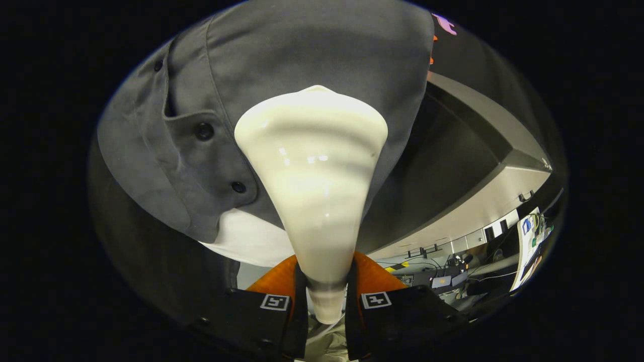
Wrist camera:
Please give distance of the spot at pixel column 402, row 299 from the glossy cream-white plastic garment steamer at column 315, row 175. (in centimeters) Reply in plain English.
A straight line from the spot at pixel column 402, row 299 to the glossy cream-white plastic garment steamer at column 315, row 175 would be 9.5cm long.
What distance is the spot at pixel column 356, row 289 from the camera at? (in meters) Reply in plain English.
Looking through the camera, the spot at pixel column 356, row 289 is about 0.079m away.
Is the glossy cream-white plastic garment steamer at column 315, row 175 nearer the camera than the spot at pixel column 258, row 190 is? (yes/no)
Yes
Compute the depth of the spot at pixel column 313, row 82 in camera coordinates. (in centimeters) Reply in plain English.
From where the picture was taken, the spot at pixel column 313, row 82 is about 8.1cm away.
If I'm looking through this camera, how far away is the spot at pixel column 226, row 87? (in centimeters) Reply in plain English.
In camera coordinates, the spot at pixel column 226, row 87 has a depth of 7.3cm.
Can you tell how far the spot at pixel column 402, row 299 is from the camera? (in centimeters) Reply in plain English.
The spot at pixel column 402, row 299 has a depth from the camera of 5.6cm.
